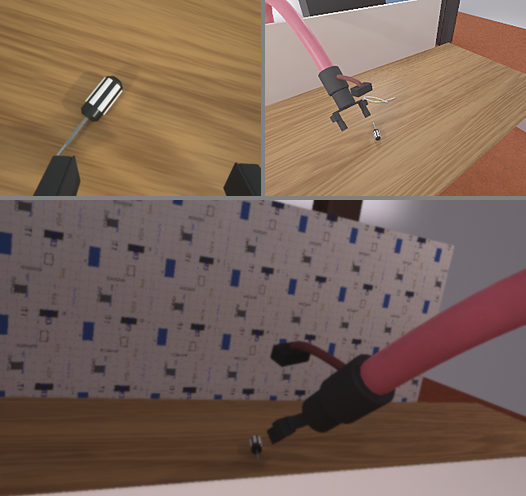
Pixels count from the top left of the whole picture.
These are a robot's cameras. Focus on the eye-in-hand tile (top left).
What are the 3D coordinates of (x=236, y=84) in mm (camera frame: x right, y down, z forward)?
(110, -14, 192)

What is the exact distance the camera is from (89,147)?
0.16 metres

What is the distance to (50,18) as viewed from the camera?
0.601 feet

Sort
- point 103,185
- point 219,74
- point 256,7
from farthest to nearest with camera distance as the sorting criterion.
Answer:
point 256,7 → point 219,74 → point 103,185

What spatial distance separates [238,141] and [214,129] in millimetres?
26

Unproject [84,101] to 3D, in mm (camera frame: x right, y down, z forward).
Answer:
(-42, 3, 167)

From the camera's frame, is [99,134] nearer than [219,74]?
Yes

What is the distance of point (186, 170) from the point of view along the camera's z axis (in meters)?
0.16

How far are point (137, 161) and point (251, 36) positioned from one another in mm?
188

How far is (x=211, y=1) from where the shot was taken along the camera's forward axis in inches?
8.46

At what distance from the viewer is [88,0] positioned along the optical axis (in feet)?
0.64

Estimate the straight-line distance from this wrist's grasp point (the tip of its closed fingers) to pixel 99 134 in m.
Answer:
0.07

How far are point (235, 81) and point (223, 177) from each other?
0.10 metres

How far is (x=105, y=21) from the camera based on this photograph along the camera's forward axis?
19.0cm

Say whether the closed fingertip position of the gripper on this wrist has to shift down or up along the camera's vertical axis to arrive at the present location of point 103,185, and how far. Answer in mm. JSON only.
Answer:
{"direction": "down", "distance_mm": 30}

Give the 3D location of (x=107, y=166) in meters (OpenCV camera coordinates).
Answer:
(-0.019, 0.058, 0.156)

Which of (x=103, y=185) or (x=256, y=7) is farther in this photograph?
(x=256, y=7)

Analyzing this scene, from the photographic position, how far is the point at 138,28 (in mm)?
194

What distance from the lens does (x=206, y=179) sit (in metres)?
0.16

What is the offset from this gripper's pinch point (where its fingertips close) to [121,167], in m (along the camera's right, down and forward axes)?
(-0.020, 0.017, 0.053)

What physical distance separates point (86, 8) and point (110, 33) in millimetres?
37

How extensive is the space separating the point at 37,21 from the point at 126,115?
12.5 centimetres

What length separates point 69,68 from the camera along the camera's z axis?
0.17 meters

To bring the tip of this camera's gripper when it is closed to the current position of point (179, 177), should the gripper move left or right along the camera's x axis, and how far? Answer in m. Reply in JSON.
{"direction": "right", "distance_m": 0.030}

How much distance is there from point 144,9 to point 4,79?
153 millimetres

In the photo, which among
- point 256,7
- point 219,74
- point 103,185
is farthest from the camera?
point 256,7
